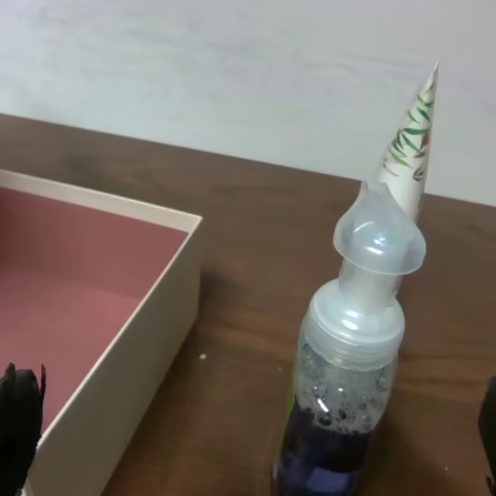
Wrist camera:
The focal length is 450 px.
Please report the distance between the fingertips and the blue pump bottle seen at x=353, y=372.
0.088 metres.
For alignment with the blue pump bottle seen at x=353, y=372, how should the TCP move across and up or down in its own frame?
Right by 0.036 metres, down by 0.045 metres.
